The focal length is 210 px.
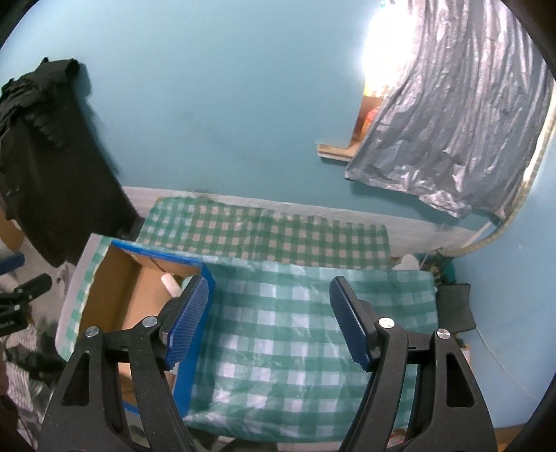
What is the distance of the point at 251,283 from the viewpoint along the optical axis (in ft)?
1.448

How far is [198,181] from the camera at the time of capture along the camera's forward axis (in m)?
0.907

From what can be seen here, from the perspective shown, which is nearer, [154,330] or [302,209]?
[154,330]

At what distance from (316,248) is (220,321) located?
0.573 metres

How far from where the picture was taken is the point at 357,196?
832 mm

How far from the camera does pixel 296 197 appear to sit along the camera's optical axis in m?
0.896

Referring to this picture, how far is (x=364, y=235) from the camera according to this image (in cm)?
89.5

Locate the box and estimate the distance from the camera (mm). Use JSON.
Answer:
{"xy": [156, 256], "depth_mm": 363}

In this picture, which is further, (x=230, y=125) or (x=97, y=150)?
(x=97, y=150)

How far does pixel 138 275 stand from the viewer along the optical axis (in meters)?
0.436

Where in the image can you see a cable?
[487,240]

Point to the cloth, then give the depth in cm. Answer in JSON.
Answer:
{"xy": [295, 330], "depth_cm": 38.5}

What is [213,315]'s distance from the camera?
40.0cm

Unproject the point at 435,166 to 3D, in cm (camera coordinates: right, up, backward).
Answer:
(57.3, 20.0, -55.7)

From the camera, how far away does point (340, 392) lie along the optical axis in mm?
305

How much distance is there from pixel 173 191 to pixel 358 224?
2.955 ft

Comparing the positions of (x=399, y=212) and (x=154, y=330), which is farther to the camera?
(x=399, y=212)

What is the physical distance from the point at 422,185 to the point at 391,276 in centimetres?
42.2

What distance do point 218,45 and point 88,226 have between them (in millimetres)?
956

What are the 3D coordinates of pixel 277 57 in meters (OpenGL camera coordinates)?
(0.021, 0.445, -0.444)
